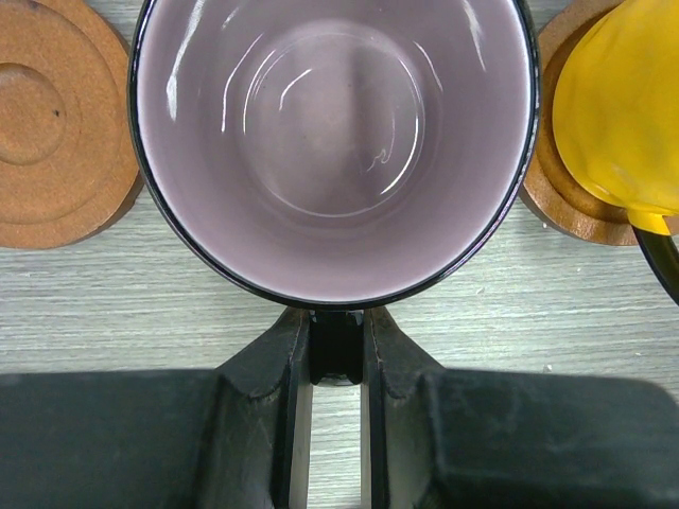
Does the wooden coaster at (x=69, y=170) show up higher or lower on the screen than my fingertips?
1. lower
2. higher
2
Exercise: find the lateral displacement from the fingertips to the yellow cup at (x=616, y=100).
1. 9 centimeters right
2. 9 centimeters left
1
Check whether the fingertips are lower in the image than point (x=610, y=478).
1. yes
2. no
2
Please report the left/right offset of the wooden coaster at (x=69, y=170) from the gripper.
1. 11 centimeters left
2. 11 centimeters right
1
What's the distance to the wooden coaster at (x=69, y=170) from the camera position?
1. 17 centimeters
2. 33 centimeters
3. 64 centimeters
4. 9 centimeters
1
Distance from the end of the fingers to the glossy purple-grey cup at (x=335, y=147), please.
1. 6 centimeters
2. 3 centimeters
1
